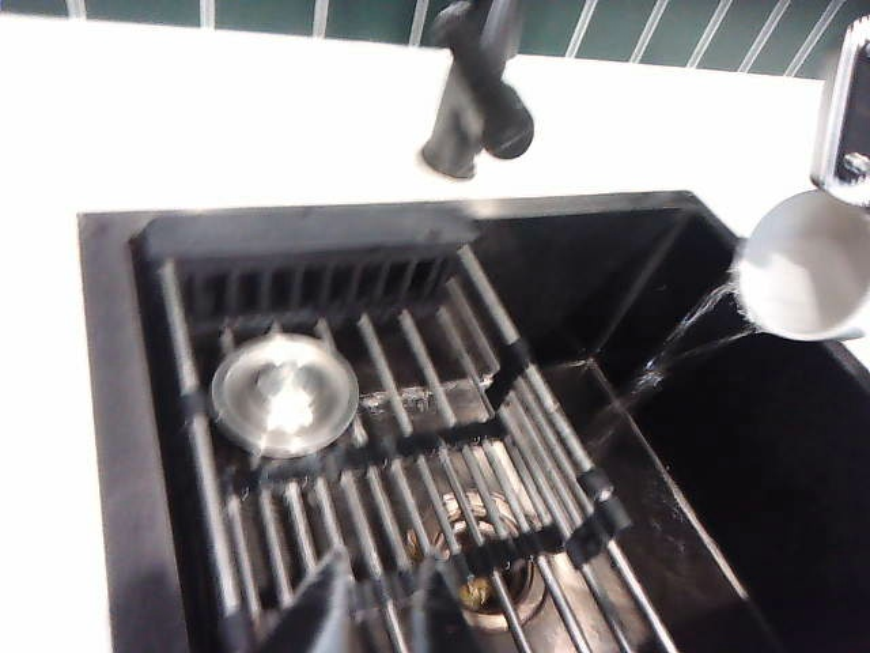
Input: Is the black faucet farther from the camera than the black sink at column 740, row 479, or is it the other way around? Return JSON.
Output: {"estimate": "black sink"}
